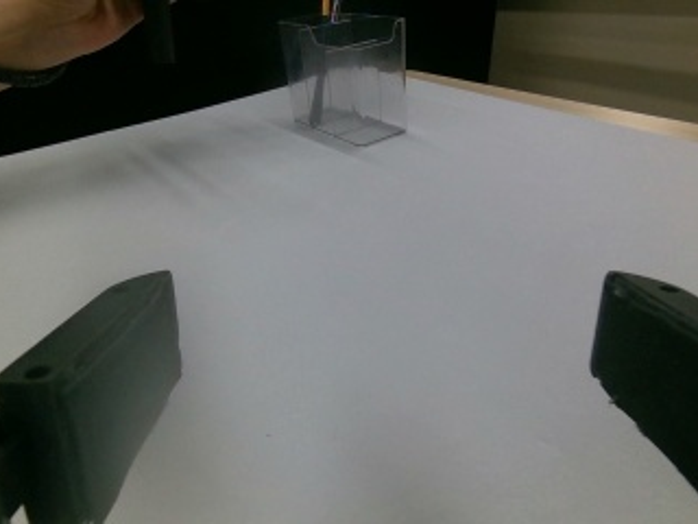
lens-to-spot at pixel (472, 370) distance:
205 mm
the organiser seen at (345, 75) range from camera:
403 mm
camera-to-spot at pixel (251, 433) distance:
190 mm
